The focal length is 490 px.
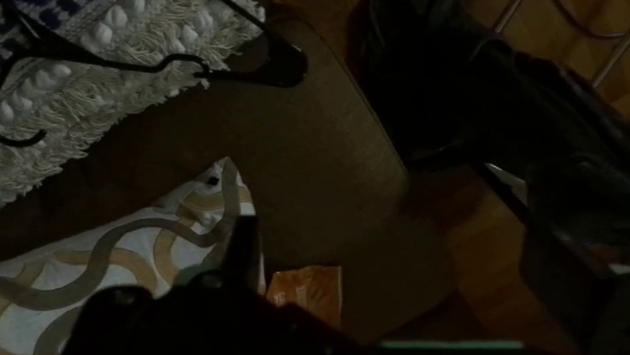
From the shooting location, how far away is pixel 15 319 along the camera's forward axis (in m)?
0.518

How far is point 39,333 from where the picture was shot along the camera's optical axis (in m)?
0.524

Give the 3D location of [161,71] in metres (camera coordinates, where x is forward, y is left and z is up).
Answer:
(0.486, 0.154, 0.106)

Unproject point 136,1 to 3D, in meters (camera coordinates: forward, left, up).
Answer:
(0.431, 0.159, 0.157)

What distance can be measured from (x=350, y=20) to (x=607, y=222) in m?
0.696

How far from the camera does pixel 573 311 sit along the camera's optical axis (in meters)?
0.135

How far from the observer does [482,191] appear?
50.22 inches

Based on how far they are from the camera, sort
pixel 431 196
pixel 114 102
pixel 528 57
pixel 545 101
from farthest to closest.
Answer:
1. pixel 431 196
2. pixel 528 57
3. pixel 545 101
4. pixel 114 102

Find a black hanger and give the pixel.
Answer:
(93,60)

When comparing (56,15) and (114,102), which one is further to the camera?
(114,102)

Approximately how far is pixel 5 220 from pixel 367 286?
21.46 inches

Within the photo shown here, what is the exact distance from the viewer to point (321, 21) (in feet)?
3.412

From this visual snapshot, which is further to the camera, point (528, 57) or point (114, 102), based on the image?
point (528, 57)

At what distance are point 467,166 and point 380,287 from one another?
574mm

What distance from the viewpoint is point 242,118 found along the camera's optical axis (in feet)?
2.072

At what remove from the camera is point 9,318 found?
516 mm

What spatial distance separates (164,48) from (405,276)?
1.693 ft

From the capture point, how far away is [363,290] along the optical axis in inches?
30.60
